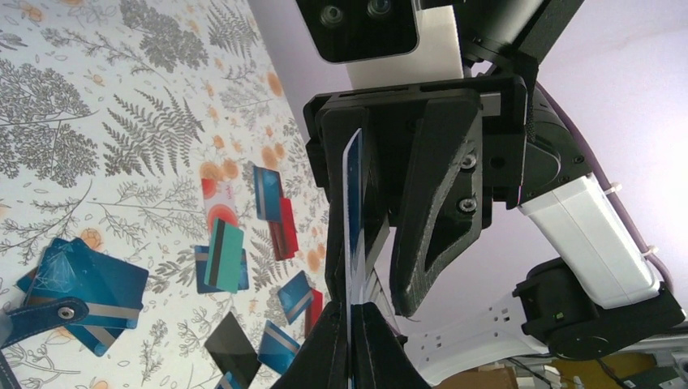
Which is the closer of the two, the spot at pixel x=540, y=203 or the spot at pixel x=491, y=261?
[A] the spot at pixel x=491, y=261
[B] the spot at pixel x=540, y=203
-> [B]
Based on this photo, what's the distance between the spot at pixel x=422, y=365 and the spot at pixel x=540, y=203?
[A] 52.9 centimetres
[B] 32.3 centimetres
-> [B]
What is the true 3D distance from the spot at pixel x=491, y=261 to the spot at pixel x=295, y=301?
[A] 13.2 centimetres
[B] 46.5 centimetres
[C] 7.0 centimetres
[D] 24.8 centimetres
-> [B]
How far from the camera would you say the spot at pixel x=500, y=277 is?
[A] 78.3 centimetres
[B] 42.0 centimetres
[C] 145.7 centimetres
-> [A]
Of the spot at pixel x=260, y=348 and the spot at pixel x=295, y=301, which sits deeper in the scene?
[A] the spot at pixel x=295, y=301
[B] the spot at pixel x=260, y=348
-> [A]
